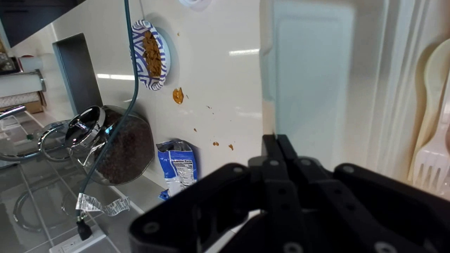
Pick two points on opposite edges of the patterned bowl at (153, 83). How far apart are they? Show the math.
True size ≈ 14.3 cm
Edges: (147, 21), (157, 89)
Size in the image = √((157 − 147)² + (89 − 21)²) = 69 px
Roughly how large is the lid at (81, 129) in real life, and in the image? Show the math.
True size ≈ 12.8 cm
Edges: (70, 148), (97, 106)
Size in the image = √((97 − 70)² + (148 − 106)²) = 50 px
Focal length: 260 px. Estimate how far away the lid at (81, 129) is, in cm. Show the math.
Distance = focal length × true size ÷ size in the image = 260 × 12.8 ÷ 50 = 66.6 cm
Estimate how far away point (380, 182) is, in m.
0.109
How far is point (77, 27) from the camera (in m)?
0.956
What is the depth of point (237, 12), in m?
0.398
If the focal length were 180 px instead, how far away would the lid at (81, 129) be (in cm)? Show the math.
Distance = focal length × true size ÷ size in the image = 180 × 12.8 ÷ 50 = 46.1 cm
